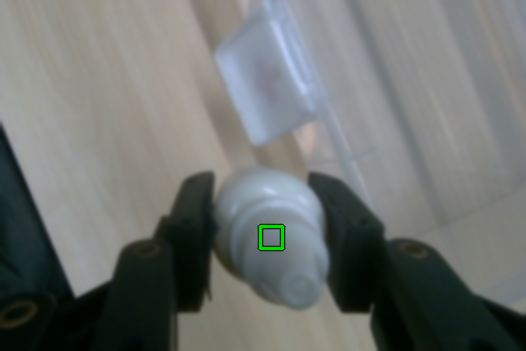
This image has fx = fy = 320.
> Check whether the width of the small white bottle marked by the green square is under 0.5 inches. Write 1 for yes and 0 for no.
0
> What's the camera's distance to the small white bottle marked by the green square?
2.7 inches.
